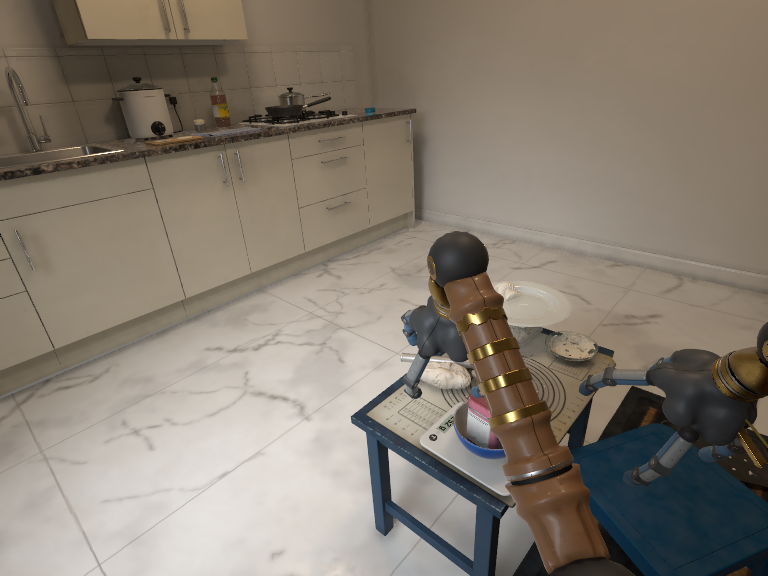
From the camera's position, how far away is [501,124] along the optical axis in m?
2.949

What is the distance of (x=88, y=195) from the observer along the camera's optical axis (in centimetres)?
184.6

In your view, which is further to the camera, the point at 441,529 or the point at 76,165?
the point at 76,165

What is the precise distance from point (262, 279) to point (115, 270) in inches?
32.97

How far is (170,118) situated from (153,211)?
79.9cm

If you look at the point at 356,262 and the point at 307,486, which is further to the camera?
the point at 356,262

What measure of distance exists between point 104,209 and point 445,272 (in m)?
1.896

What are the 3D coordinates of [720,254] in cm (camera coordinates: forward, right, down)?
(236.9, 183.5, -18.3)

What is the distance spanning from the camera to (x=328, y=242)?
2911 millimetres

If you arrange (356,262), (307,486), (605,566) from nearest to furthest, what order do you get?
(605,566) → (307,486) → (356,262)

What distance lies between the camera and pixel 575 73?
2.531m

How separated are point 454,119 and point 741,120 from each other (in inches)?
65.96

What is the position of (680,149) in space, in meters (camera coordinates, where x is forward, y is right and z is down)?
(2.321, 1.584, -0.740)

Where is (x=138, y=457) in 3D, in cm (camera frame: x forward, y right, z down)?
(152.2, -86.0, 59.4)

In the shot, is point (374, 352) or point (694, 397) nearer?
point (694, 397)

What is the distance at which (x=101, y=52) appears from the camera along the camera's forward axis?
87.03 inches

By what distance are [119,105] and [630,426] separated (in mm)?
2824

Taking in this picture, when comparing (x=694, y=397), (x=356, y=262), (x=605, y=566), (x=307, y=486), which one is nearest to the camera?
(x=605, y=566)

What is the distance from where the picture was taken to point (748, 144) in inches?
83.75

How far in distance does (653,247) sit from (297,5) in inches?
108.73

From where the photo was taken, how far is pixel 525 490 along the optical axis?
474mm

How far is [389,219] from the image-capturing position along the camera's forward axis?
10.830 feet

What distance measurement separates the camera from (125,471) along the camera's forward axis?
147.0 centimetres
